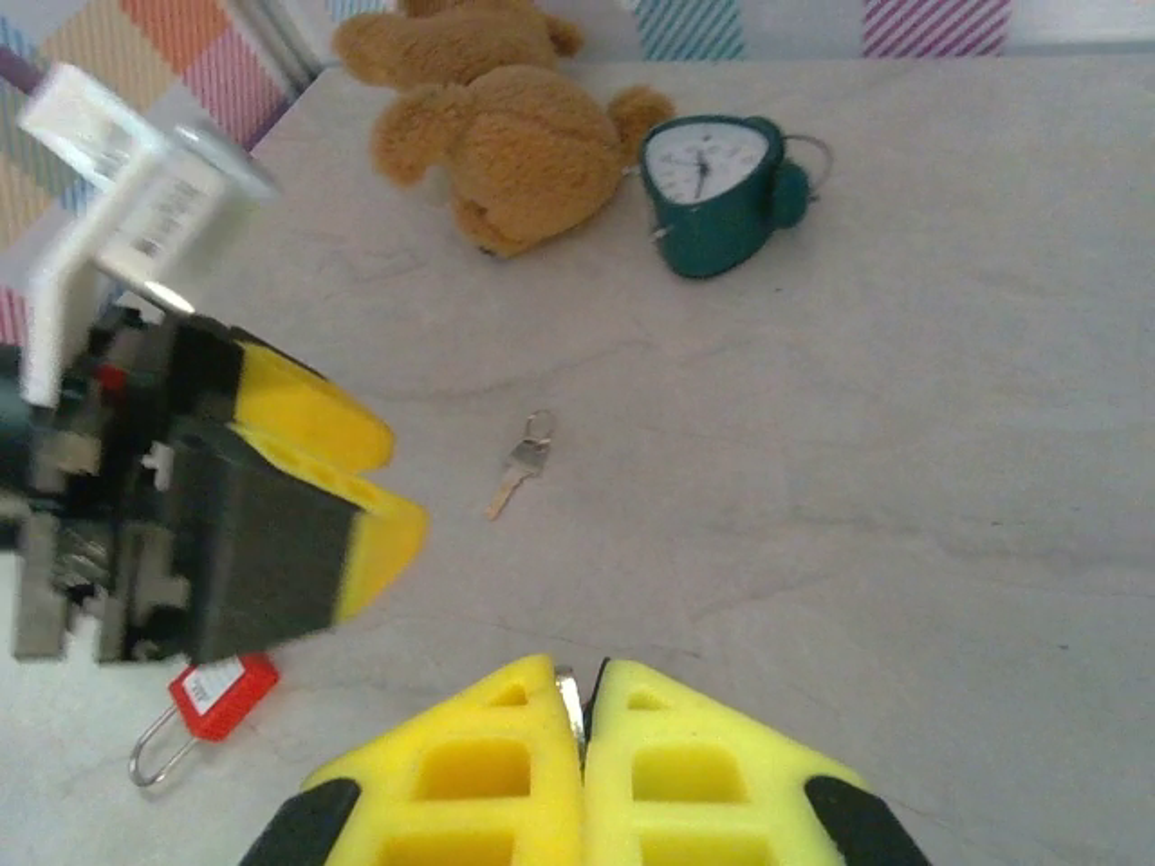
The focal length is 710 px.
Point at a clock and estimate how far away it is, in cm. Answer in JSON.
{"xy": [719, 181], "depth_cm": 39.2}
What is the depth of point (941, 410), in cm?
33.7
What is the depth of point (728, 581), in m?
0.328
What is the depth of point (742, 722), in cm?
7.3
